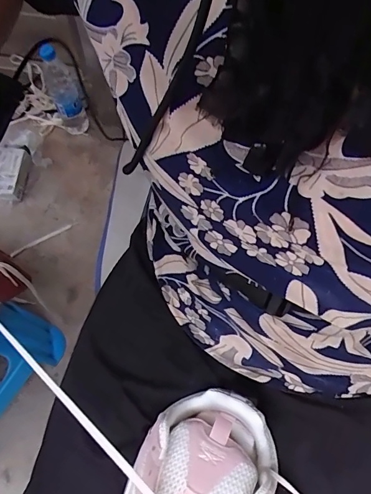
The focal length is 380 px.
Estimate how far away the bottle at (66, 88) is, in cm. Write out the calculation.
Edge pixels: (44, 43), (83, 133)
Physical span ≈ 24.1 cm
Span in pixels = √((83 - 44)² + (133 - 43)²) = 98 px
Depth = focal length × physical span / span in pixels = 380 × 24.1 / 98 = 93.4 cm
